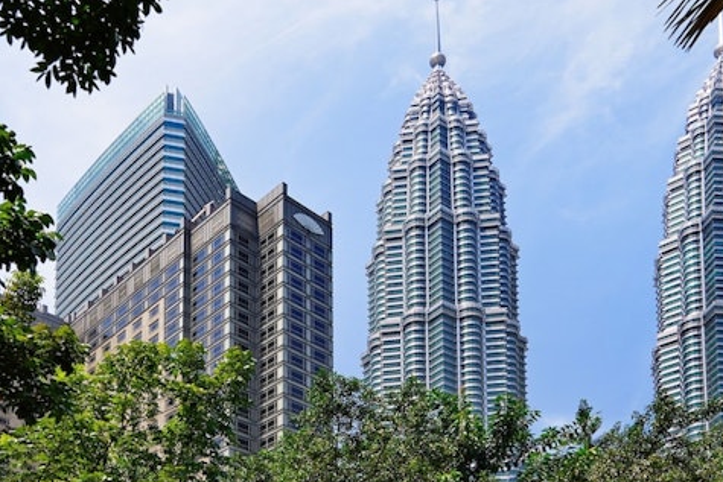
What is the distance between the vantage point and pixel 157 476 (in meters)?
14.6

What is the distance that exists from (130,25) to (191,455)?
10468mm

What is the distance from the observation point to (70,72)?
17.0 ft

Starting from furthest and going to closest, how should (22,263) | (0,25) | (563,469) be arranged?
(563,469) > (22,263) > (0,25)

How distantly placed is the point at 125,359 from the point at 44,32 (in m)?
10.8

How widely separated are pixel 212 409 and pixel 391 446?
6613mm

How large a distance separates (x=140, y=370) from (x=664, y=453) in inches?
448

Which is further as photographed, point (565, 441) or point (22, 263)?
point (565, 441)

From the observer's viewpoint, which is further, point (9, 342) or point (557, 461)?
point (557, 461)

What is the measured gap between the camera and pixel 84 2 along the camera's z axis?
5037 mm

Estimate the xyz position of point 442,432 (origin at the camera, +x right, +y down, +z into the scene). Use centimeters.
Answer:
(150, 356, 2175)

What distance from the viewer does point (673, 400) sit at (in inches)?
873

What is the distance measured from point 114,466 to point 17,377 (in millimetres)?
6317

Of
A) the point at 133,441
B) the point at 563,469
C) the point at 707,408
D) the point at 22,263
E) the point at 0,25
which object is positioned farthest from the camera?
the point at 707,408

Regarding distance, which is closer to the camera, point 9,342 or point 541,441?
point 9,342

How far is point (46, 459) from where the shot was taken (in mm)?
14285

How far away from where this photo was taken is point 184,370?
594 inches

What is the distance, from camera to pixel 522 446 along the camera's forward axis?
845 inches

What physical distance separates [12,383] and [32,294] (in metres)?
4.50

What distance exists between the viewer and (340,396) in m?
21.9

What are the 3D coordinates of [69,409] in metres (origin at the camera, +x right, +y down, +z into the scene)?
(-2.22, 1.28, 8.76)

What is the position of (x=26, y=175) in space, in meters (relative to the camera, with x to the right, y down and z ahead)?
(-2.28, -0.45, 7.79)

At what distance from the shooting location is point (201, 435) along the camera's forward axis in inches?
584
